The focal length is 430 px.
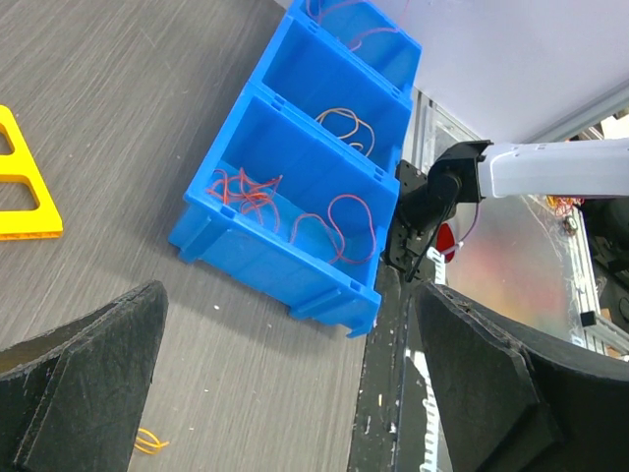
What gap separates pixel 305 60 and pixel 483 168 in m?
0.263

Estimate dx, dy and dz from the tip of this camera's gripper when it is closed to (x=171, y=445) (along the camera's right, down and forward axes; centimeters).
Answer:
(-11.7, 16.1, 21.0)

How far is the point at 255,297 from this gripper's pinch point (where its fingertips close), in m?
0.320

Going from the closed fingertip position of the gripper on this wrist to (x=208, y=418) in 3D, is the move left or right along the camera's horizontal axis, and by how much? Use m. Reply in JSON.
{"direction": "left", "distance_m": 0.090}

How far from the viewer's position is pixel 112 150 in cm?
43.1

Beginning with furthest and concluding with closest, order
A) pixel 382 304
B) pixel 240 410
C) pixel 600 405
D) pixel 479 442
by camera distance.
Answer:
pixel 382 304 → pixel 240 410 → pixel 479 442 → pixel 600 405

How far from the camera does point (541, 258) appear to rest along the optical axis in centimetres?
85.1

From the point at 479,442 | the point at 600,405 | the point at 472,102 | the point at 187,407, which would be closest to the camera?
the point at 600,405

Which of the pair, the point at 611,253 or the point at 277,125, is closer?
the point at 277,125

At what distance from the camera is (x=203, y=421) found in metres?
0.381

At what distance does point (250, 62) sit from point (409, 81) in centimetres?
26.8

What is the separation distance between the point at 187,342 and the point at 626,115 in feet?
4.981

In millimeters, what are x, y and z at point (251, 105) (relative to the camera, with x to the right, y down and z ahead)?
(-64, -131, 426)

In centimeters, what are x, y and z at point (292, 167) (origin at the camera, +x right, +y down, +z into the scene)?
(-2.6, -7.8, 48.8)

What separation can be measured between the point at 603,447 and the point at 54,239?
41.1 centimetres

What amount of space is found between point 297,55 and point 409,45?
214 millimetres

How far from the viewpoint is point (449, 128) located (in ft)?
2.775

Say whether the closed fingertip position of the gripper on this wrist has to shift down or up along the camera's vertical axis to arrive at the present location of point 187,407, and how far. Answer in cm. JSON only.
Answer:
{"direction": "down", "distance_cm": 13.6}

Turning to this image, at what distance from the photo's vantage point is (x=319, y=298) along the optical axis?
1.382ft

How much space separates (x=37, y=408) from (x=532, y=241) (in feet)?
3.034

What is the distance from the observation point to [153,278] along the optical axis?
406 millimetres

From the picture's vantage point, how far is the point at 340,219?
0.542 metres

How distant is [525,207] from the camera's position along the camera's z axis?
0.896m

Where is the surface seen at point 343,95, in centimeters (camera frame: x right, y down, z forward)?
(3.9, -19.0, 57.6)

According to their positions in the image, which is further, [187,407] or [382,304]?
[382,304]

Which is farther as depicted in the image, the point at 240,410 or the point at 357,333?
the point at 357,333

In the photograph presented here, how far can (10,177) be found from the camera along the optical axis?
359mm
